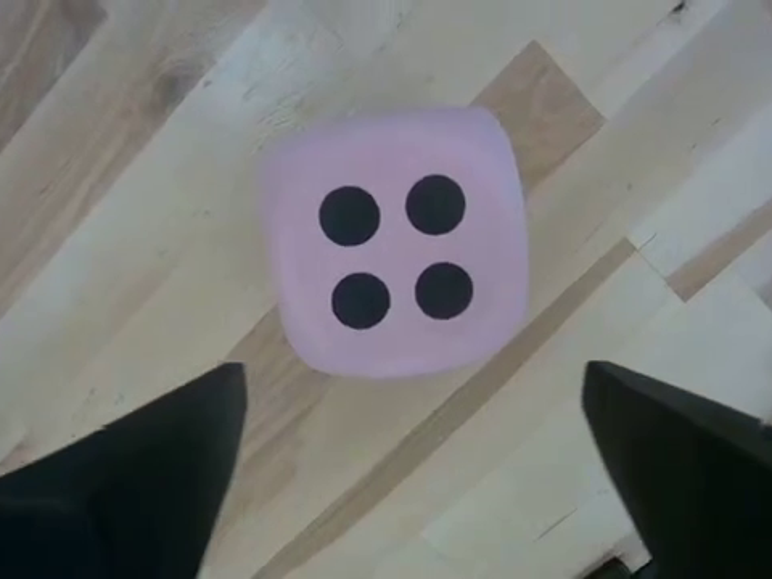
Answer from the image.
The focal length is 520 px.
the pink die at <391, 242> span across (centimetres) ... 7.6
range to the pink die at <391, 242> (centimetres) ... 15.2
